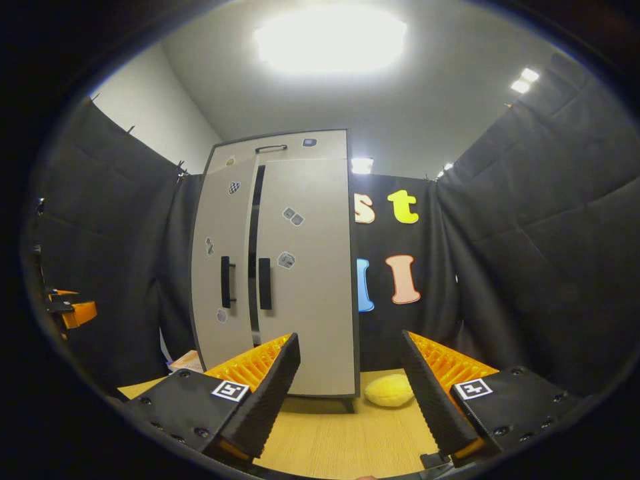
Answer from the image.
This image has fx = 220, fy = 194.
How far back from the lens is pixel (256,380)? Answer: approximately 6.9 cm
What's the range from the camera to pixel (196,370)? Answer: approximately 39.5 cm
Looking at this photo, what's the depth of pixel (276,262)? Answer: approximately 34.6 cm
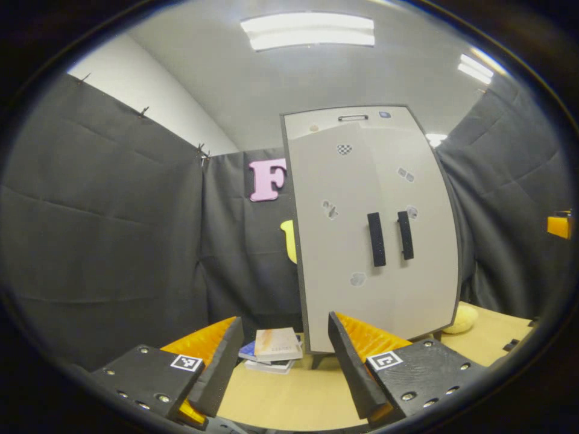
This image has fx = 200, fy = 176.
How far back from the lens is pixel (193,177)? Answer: approximately 116.3 cm
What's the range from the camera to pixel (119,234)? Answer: approximately 56.4 cm
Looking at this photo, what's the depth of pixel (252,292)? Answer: approximately 100.8 cm
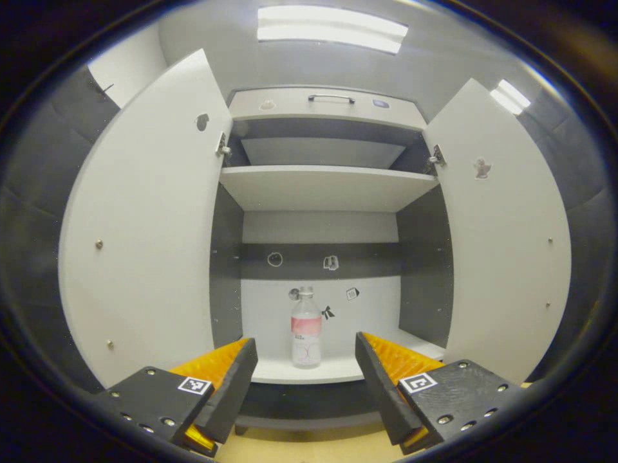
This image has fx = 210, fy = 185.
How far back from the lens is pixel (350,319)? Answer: approximately 56.6 cm
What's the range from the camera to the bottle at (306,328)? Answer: approximately 39.9 cm
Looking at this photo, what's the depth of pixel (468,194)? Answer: approximately 31.1 cm
